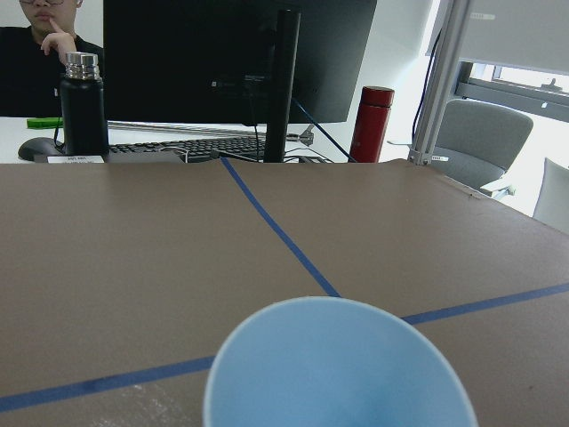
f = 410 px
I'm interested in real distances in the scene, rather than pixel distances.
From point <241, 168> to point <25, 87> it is 35.1 in.
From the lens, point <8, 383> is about 8.9 in away.
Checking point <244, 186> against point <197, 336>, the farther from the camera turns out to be point <244, 186>.
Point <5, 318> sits 10.7 in from the camera.
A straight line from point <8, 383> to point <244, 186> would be 14.6 in long.
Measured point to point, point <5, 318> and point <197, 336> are 5.0 in apart.
